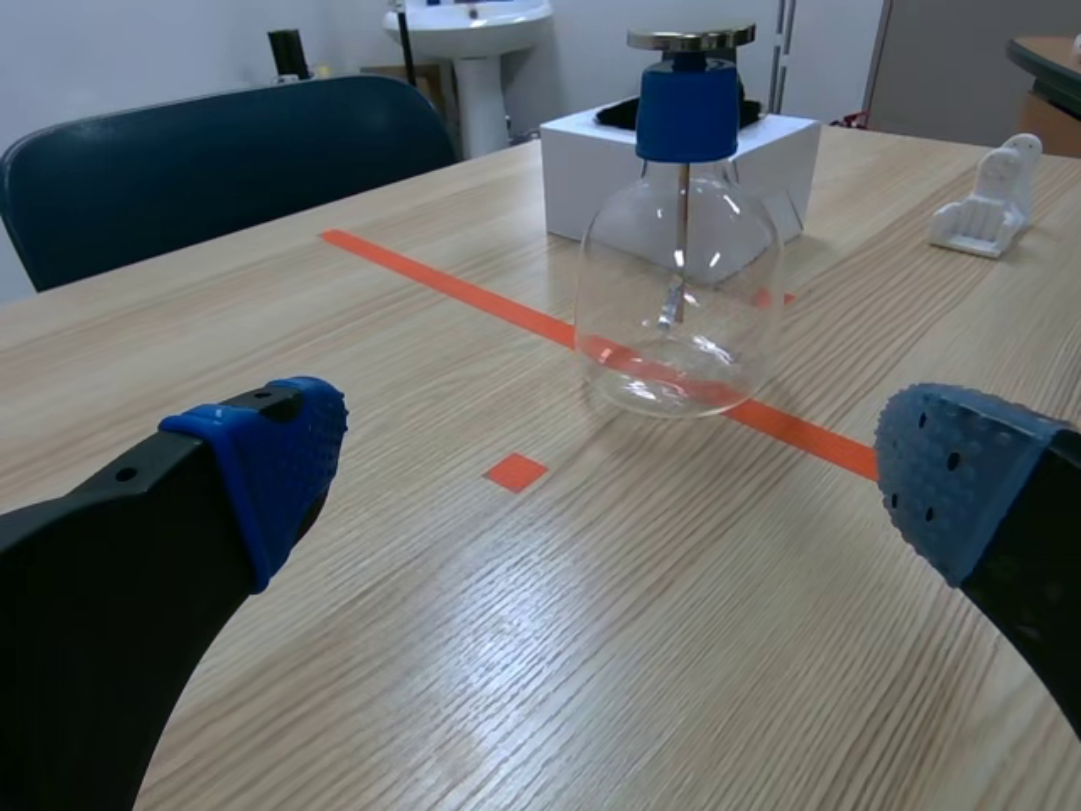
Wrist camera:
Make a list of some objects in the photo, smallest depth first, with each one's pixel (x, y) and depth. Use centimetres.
clear glass bottle: [679, 296]; 26.6 cm
red tape strip: [840, 450]; 28.0 cm
white plastic bracket: [988, 220]; 42.8 cm
white box: [585, 161]; 44.9 cm
dark green chair: [97, 195]; 55.3 cm
white pedestal sink: [475, 36]; 230.8 cm

